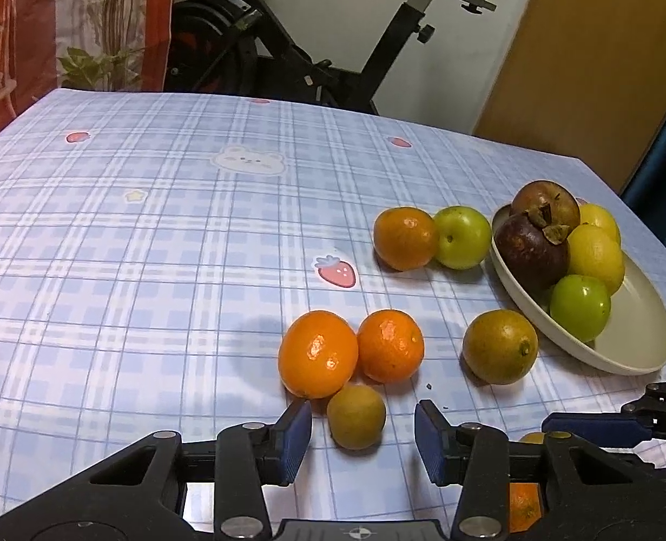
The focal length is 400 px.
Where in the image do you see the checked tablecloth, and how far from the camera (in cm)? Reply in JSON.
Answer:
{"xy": [151, 249], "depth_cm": 24.2}

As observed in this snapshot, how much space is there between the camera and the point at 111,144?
332 mm

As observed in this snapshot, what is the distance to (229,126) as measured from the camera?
392mm

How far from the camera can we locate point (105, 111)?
38.6 centimetres

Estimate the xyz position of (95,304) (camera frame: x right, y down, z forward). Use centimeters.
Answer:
(-13.5, 1.6, 20.2)

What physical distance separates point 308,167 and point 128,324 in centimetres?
21.6

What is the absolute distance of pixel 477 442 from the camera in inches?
3.63

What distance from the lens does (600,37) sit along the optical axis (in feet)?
1.603

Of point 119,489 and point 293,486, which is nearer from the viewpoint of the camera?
point 119,489

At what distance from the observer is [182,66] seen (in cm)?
108.3

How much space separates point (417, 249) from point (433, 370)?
0.257 feet

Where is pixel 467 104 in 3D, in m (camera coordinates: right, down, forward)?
(0.429, -0.555, 1.207)

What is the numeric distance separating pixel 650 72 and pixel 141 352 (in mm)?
806

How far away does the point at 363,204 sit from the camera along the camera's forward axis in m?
0.328

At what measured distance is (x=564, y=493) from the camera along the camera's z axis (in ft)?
0.188

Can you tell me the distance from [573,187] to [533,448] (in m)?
0.539

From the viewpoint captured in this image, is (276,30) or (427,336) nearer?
(427,336)
